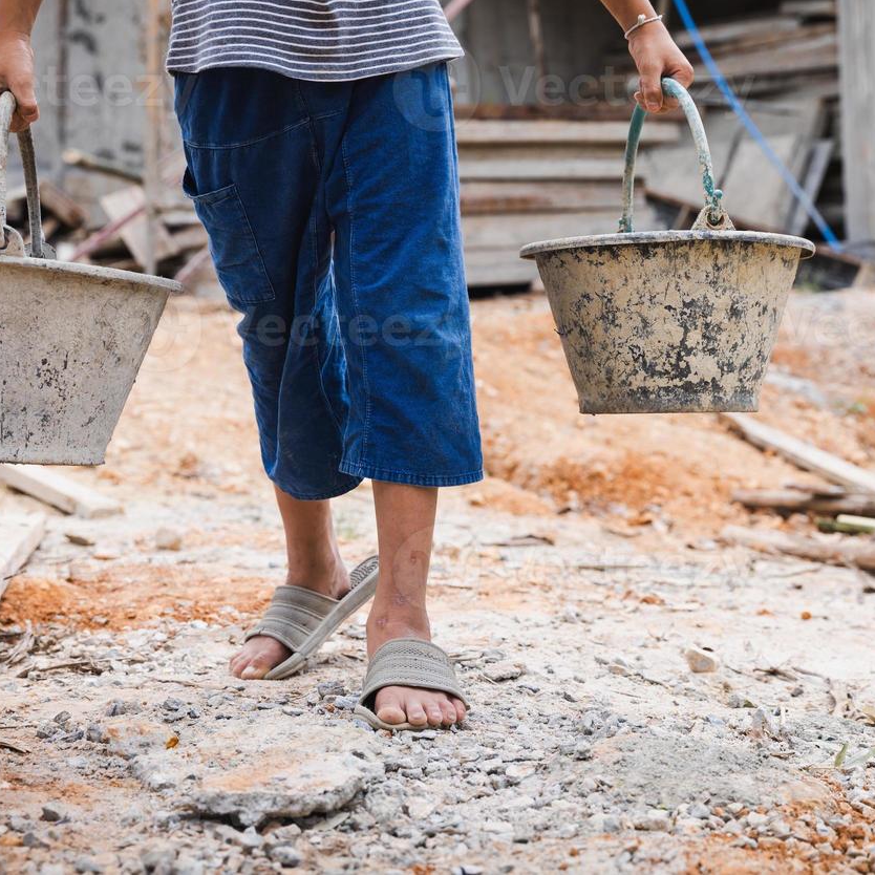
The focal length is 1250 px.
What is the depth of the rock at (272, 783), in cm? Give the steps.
Opposite edges: (189, 808), (374, 751)
Physical span ≈ 27.4 cm
Span in the image = √((374 - 189)² + (808 - 751)²) = 194 px
Distance from the camera = focal length · physical span / span in the image = 1250 · 27.4 / 194 = 176.5 cm
